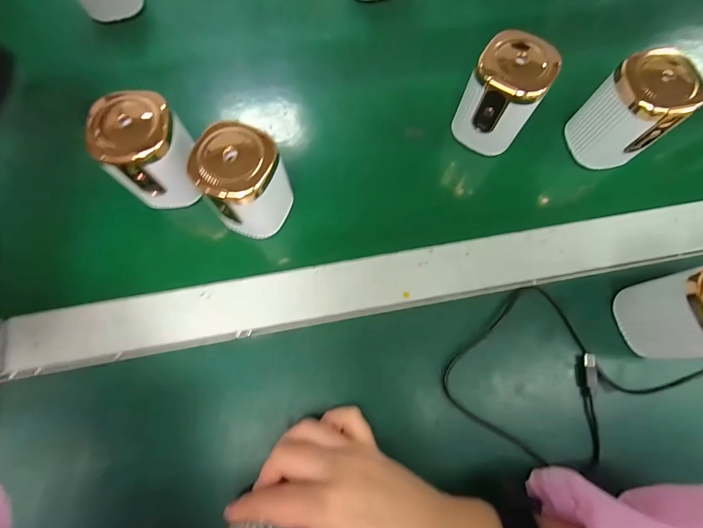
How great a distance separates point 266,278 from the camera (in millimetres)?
275

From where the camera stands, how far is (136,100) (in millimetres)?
239

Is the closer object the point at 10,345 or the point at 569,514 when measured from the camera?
the point at 569,514

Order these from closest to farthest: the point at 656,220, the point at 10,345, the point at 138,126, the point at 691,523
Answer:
1. the point at 691,523
2. the point at 138,126
3. the point at 10,345
4. the point at 656,220

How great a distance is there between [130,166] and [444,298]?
24.2cm

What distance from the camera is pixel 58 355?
0.869 ft

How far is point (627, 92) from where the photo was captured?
25.4cm

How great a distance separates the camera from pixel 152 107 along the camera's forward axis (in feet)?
0.78

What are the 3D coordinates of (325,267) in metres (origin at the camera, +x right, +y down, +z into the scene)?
(-0.021, 0.003, 0.281)

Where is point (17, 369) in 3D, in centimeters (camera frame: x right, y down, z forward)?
(-24.2, 7.6, 25.7)

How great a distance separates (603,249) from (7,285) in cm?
53.5

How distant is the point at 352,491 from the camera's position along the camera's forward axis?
7.40 inches

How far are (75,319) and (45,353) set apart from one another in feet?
0.10

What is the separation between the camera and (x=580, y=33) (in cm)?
41.1

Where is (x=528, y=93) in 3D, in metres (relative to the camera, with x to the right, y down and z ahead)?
(0.127, -0.122, 0.255)

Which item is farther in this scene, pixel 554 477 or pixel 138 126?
pixel 138 126

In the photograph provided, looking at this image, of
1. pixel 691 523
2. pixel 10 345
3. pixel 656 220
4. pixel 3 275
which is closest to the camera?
pixel 691 523

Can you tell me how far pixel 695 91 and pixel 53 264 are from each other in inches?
22.74

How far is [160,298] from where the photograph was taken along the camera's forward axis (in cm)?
27.2

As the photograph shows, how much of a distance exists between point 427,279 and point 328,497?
0.16 metres

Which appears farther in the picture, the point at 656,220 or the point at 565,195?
the point at 565,195

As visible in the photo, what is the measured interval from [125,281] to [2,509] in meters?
0.33

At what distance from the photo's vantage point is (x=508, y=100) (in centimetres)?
25.3
